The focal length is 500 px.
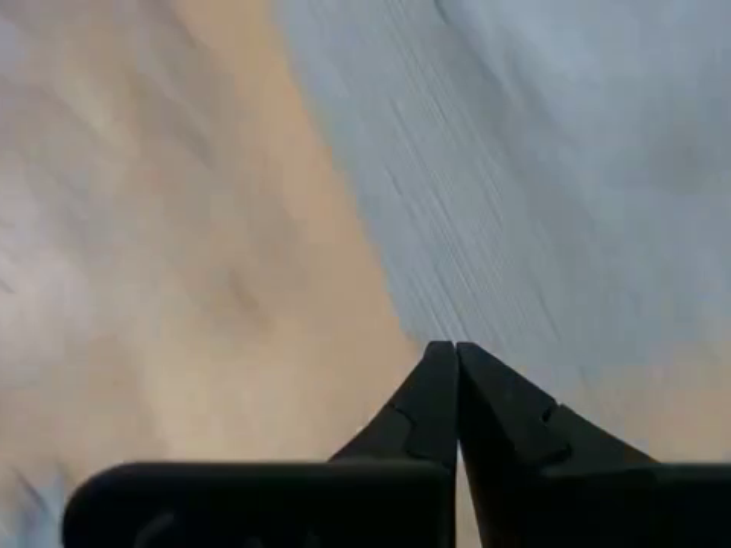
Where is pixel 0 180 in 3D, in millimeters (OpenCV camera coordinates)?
(-202, -52, 292)

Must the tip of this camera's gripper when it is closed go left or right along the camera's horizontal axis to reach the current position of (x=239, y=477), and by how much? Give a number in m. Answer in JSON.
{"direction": "left", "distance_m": 0.029}

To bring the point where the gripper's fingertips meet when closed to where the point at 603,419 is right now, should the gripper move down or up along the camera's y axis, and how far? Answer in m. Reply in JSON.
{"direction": "down", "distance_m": 0.041}

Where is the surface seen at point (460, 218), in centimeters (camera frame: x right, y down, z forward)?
(4.3, -2.5, 21.8)

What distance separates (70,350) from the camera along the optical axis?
0.890 ft

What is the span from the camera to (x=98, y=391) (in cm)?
26.5

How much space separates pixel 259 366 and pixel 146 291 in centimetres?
7.3

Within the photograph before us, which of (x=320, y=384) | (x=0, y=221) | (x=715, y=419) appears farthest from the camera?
(x=0, y=221)

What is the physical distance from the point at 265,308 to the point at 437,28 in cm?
15.5

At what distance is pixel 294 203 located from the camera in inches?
9.51

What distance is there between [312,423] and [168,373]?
0.080 metres

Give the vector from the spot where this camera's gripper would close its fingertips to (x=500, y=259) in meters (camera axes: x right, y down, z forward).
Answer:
(0.039, -0.025, 0.104)

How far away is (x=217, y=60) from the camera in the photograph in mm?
259

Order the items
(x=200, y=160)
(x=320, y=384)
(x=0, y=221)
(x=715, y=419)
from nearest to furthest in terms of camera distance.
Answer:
(x=715, y=419), (x=320, y=384), (x=200, y=160), (x=0, y=221)

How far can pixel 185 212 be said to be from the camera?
25.8cm

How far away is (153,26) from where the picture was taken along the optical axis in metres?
0.270

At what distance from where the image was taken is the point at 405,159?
0.746 ft

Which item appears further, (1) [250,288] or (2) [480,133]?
(1) [250,288]

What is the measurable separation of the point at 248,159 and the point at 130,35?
0.101m

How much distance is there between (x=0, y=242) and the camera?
28.9 centimetres

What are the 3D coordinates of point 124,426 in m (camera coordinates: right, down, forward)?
(-0.121, 0.078, 0.259)

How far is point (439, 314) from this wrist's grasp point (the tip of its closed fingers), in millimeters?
111

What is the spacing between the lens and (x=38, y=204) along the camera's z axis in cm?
28.3

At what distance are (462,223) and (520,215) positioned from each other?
25mm

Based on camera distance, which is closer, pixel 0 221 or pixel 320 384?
pixel 320 384

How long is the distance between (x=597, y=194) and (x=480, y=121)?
6.1 cm

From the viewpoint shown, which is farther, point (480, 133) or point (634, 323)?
point (480, 133)
